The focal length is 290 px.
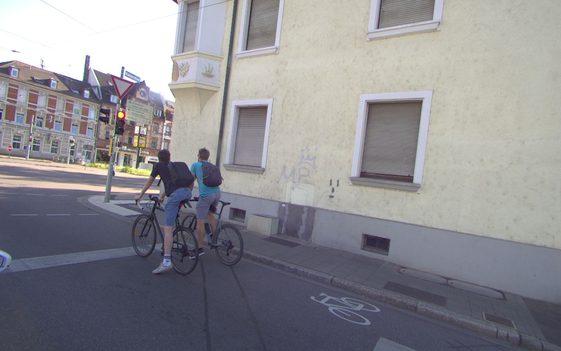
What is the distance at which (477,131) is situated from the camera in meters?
5.63

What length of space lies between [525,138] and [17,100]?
60.9m

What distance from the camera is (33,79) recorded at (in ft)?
154

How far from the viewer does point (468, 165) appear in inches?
223

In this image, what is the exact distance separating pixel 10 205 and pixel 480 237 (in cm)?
1116

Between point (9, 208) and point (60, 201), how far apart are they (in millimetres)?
2110

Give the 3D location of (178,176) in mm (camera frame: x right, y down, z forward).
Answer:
(-1505, -91, 4209)

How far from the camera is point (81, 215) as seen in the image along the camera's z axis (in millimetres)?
7635

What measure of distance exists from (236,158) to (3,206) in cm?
599

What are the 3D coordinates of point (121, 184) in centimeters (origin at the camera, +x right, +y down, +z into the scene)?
(-1041, 7, 1878)

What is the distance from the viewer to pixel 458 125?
5.80m

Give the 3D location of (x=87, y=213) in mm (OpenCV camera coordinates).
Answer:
(-5430, 798, 8063)

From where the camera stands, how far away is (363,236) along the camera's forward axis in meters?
6.60

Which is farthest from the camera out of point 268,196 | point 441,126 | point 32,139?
point 32,139

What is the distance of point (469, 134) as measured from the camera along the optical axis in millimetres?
5687

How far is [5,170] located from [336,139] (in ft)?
65.9

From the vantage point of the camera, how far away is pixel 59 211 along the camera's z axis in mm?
7713

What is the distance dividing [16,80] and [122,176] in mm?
33669

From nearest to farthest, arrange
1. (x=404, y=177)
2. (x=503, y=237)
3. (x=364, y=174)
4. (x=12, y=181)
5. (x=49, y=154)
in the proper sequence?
(x=503, y=237) → (x=404, y=177) → (x=364, y=174) → (x=12, y=181) → (x=49, y=154)

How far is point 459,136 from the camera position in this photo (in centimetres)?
576

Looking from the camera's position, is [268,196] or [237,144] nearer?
[268,196]

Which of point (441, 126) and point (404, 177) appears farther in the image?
point (404, 177)

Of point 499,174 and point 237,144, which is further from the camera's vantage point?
point 237,144
